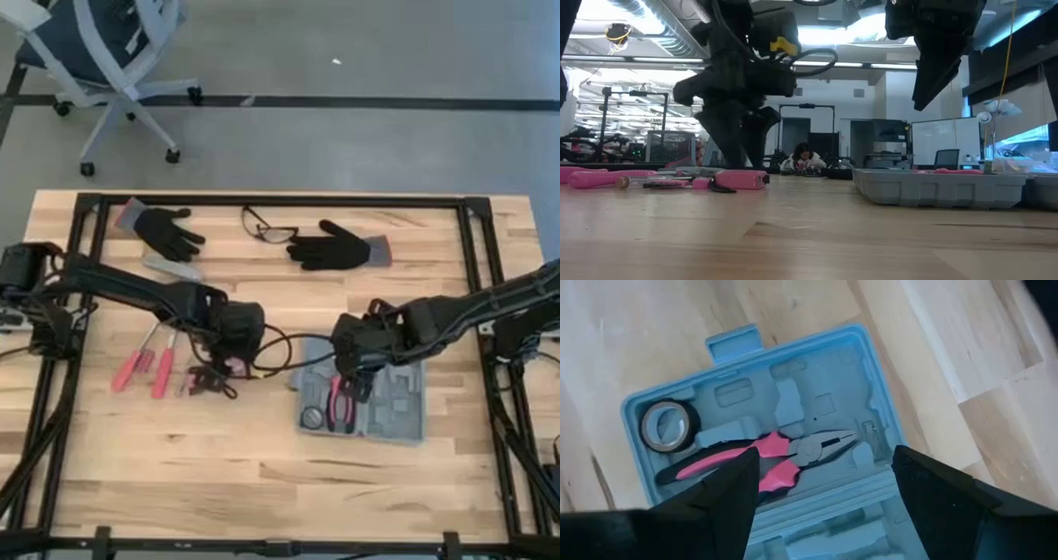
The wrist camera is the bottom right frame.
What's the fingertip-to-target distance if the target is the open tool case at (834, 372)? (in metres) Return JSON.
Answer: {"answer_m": 0.119}
